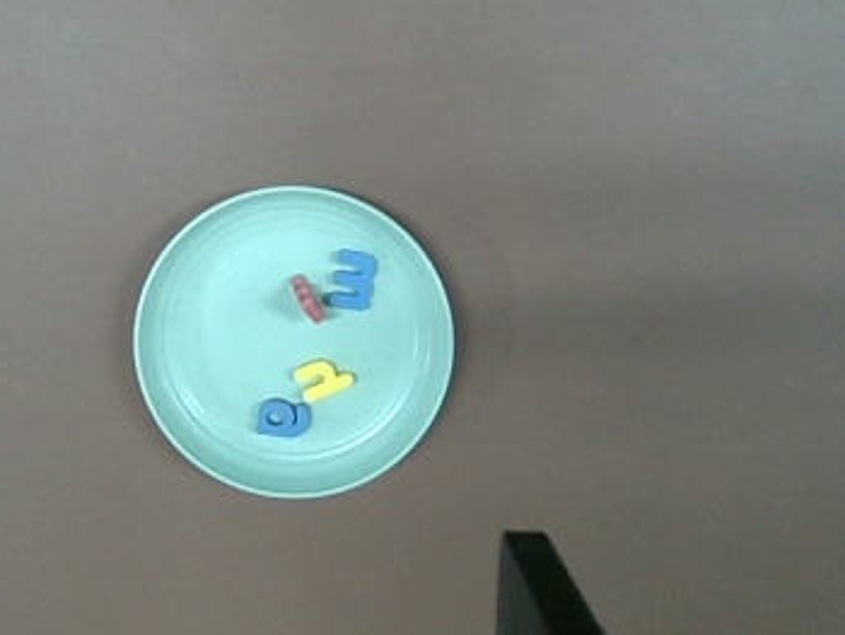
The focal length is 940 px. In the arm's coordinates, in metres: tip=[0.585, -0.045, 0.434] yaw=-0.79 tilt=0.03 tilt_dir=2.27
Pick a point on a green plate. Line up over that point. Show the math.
Green plate: at (206, 356)
Spot straight below the gripper: (290, 261)
Offset right in the image ≈ -0.056 m
Offset up in the image ≈ -0.062 m
Image right, in the arm's axes = (cos(yaw), sin(yaw)) = (cos(-0.79), sin(-0.79)) = (0.704, -0.710)
Image up, in the arm's axes = (-sin(yaw), cos(yaw)) = (0.710, 0.704)
Move = offset right × image right + offset up × image up = -0.056 × (0.704, -0.710) + (-0.062) × (0.710, 0.704) = (-0.083, -0.004) m
Target = tip + move = (0.585, -0.045) + (-0.083, -0.004) = (0.502, -0.049) m
Distance to move = √((-0.083)² + (-0.004)²) = 0.083 m
Already lined up (within 0.02 m)? 0.083 ≥ 0.02, so no
